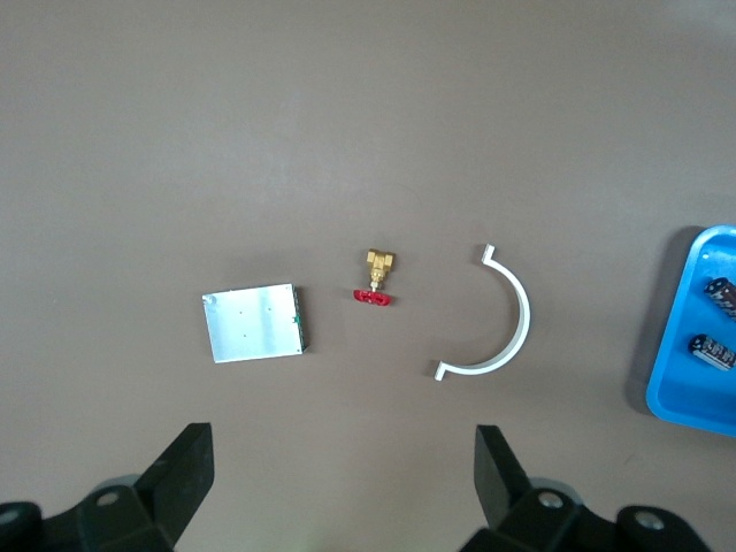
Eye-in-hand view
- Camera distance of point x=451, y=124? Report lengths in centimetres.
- 60 centimetres
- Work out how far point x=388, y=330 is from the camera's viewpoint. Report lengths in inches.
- 25 inches
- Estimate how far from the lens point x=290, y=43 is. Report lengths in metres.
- 0.60 metres
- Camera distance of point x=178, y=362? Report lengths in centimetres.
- 67 centimetres
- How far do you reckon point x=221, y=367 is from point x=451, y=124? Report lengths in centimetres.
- 48 centimetres
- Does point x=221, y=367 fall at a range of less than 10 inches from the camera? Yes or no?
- no
